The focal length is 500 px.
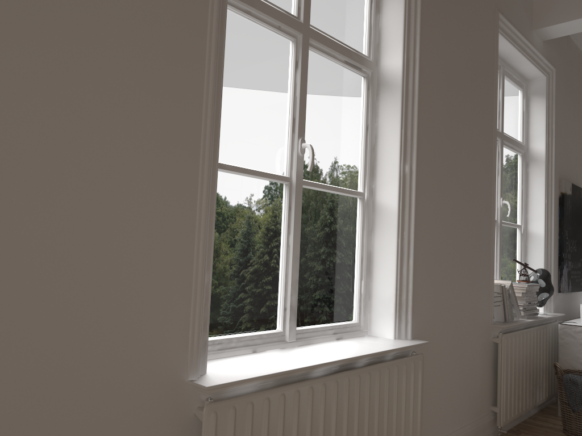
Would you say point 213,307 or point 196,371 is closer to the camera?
point 196,371

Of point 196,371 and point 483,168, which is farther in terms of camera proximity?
point 483,168

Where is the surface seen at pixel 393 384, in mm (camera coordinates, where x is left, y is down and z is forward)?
(-415, 679, 2050)

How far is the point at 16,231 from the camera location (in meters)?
1.09

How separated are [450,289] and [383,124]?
0.93 meters

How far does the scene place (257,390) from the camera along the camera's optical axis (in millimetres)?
1563

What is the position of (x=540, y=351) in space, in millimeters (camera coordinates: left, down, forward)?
(-1697, 907, 3431)

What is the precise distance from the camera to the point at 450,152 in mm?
2637

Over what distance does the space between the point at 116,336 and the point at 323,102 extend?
1.37 meters

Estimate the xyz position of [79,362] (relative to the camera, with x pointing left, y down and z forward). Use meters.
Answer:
(0.50, 0.34, 1.19)

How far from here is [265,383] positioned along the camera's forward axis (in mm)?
1580

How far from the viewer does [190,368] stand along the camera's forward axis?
1.41 m

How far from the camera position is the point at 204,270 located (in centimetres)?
146

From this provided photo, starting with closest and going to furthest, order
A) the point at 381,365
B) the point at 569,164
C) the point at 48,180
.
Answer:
the point at 48,180 < the point at 381,365 < the point at 569,164

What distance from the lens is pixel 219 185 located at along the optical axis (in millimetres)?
1766

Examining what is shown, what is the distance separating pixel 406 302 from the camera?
2.30 metres

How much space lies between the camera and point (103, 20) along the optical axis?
1.24 meters

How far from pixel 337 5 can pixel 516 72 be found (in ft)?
7.39

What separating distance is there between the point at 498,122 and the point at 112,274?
3.19 m

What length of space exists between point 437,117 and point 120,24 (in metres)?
1.72

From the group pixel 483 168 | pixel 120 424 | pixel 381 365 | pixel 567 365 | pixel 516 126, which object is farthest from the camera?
pixel 516 126

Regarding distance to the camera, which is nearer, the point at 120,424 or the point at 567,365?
the point at 120,424

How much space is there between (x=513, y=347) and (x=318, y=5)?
2.27 m
